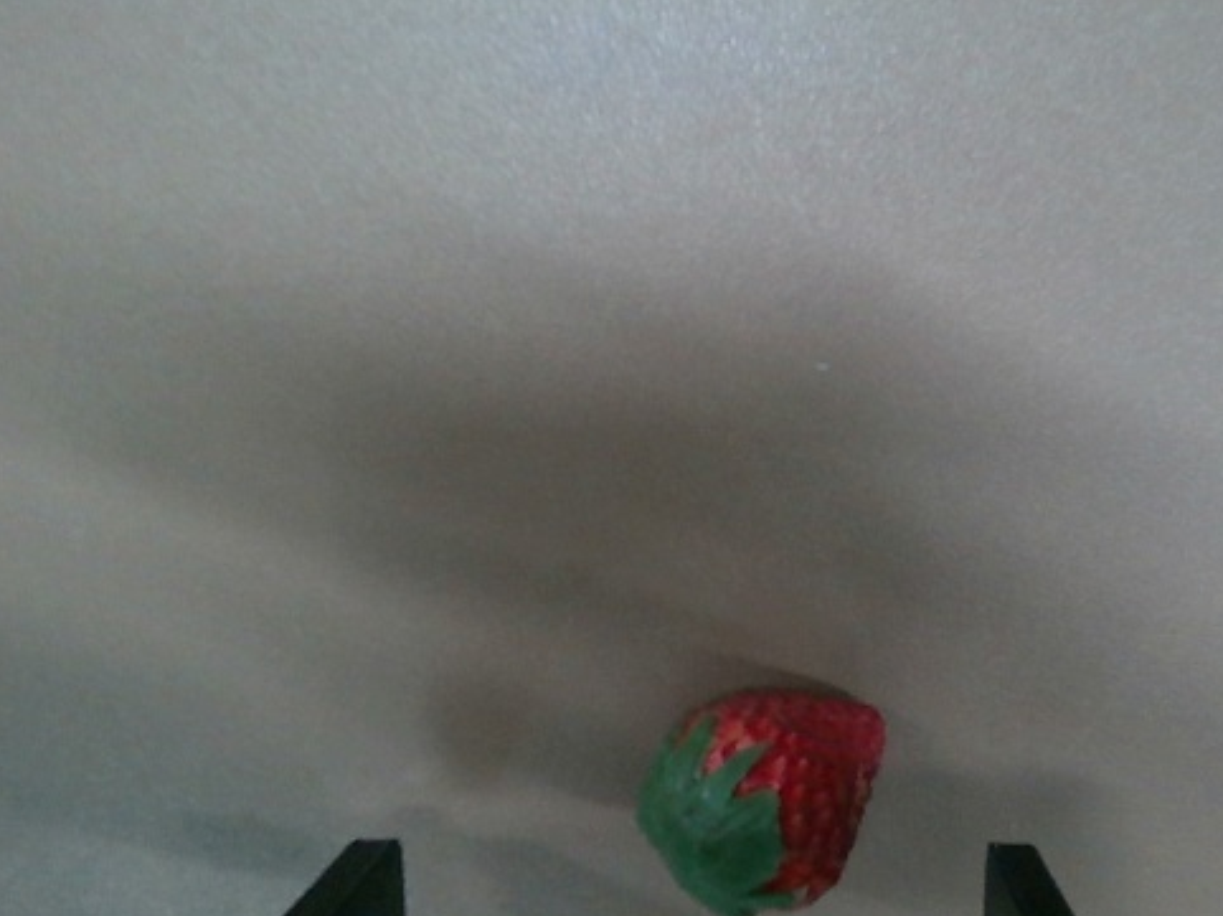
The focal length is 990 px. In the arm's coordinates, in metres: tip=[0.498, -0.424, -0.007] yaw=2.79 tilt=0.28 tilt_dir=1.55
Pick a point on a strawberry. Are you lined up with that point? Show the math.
Strawberry: pixel (754, 798)
Where the gripper would land: (697, 864)
Gap right in the image ≈ 0.008 m
Gap up in the image ≈ 0.031 m
Image right, in the arm's axes = (cos(yaw), sin(yaw)) = (cos(2.79), sin(2.79)) = (-0.939, 0.344)
Image up, in the arm's axes = (-sin(yaw), cos(yaw)) = (-0.344, -0.939)
Move = gap right · image right + gap up · image up = 0.008 · (-0.939, 0.344) + 0.031 · (-0.344, -0.939) = (-0.018, -0.026) m
Goal = tip + move = (0.498, -0.424) + (-0.018, -0.026) = (0.480, -0.450) m
Length of the move = √((-0.018)² + (-0.026)²) = 0.032 m
Lined up (within 0.02 m)? 0.032 ≥ 0.02, so no
